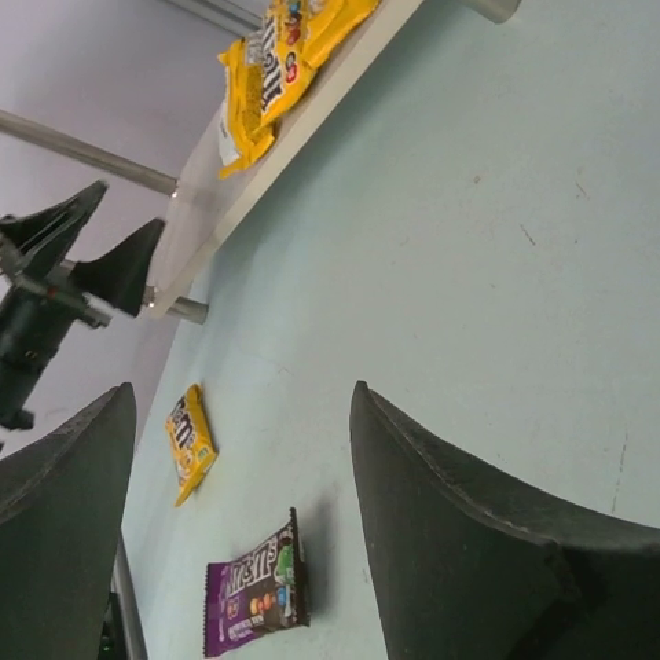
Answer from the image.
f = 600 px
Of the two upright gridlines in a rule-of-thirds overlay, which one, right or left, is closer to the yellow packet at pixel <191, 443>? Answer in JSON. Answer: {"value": "left"}
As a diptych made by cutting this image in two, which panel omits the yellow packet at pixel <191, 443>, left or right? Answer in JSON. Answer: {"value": "right"}
